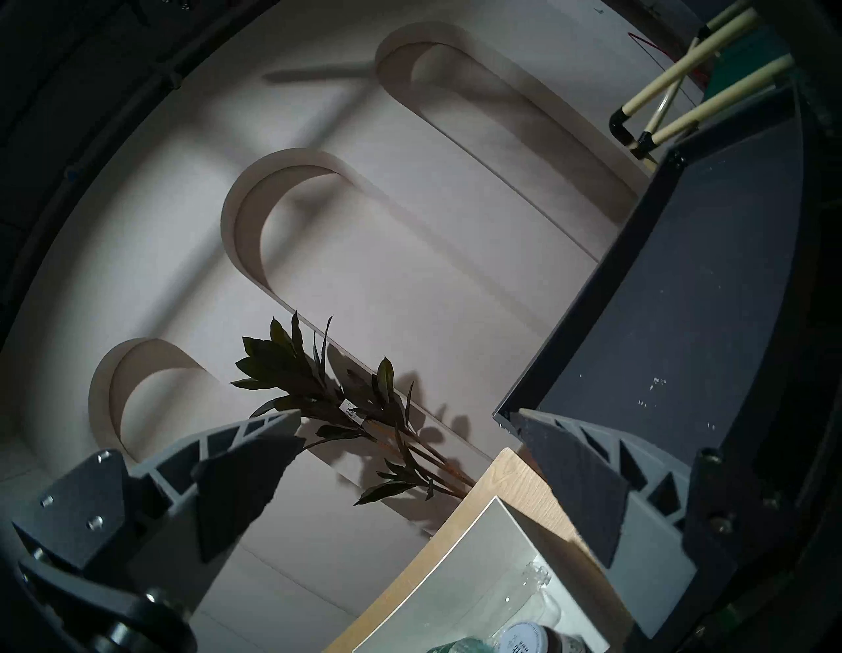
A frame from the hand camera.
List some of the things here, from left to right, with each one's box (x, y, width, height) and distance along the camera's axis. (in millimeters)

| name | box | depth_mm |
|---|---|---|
| green leafy plant | [232, 312, 242, 193] | 1523 |
| clear plastic bottle | [455, 562, 105, 85] | 319 |

